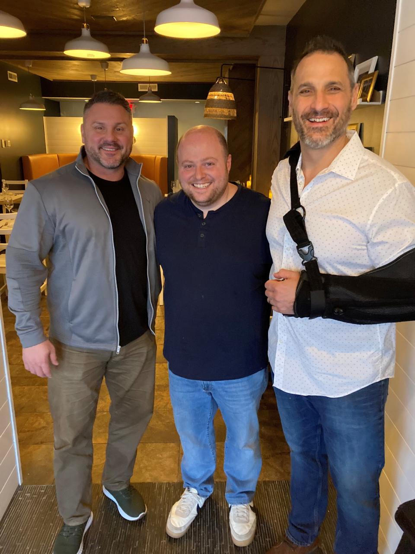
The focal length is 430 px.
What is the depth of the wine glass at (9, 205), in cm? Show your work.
Edge pixels: (8, 194), (9, 213)
Actual size ≈ 22.0 cm
Apparent size = sqrt((9 - 8)^2 + (213 - 194)^2) = 19 px
Depth = focal length * actual size / apparent size = 430 * 22.0 / 19 = 497.9 cm
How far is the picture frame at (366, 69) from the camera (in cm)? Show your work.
Edge pixels: (377, 56), (355, 82)
Actual size ≈ 20.1 cm
Apparent size = sqrt((377 - 355)^2 + (82 - 56)^2) = 34 px
Depth = focal length * actual size / apparent size = 430 * 20.1 / 34 = 254.2 cm
